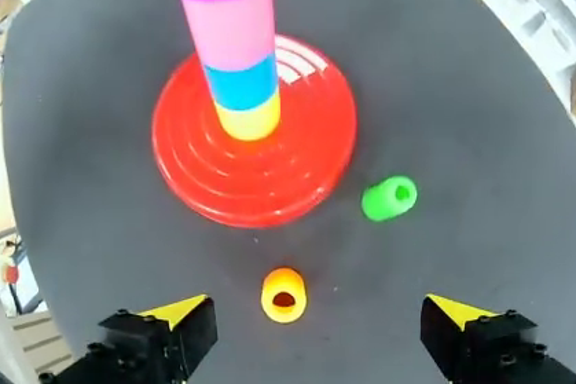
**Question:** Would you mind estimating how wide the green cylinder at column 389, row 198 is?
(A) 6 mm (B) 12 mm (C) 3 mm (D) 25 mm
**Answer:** D

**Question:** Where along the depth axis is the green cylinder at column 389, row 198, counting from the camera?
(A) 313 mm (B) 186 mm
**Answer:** B

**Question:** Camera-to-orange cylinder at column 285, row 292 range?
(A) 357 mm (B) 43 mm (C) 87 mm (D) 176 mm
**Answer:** D

